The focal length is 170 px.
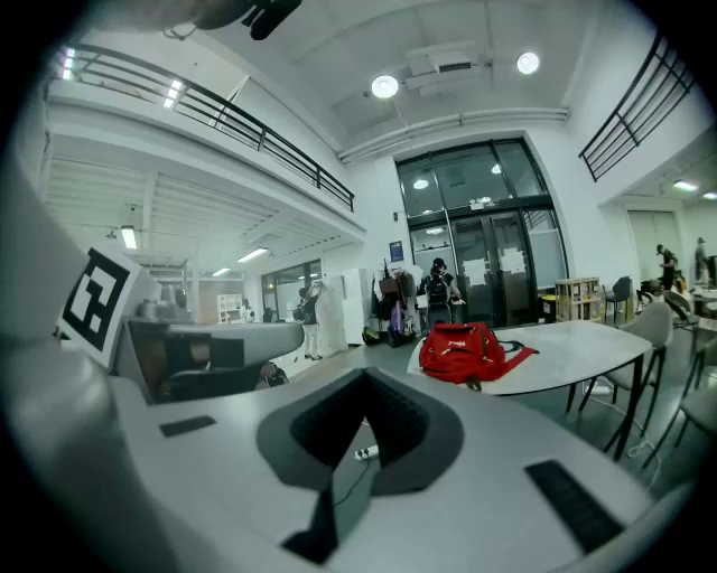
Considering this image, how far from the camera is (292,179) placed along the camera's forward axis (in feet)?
6.702

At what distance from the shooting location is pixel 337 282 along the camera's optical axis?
11.987 ft

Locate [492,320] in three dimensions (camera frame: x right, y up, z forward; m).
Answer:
(2.599, -0.714, 2.976)

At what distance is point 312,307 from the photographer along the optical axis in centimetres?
340.6

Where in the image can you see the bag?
(465,350)

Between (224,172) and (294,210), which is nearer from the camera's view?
(224,172)

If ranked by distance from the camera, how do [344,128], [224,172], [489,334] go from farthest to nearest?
[344,128] > [224,172] > [489,334]

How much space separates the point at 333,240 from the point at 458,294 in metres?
3.013

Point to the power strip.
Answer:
(366, 451)

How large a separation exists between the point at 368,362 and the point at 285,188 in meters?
2.836

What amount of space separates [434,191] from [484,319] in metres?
2.989

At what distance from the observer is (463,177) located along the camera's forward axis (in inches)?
123.25

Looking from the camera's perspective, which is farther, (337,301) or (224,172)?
(337,301)

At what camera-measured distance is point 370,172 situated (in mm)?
3728

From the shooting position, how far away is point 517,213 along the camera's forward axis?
2.704 meters

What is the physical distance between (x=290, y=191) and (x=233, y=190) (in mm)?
779

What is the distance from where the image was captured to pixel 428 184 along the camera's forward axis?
346.0 centimetres

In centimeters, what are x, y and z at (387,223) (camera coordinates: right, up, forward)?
(47.1, 137.4, 357.0)

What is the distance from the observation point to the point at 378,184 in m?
3.649
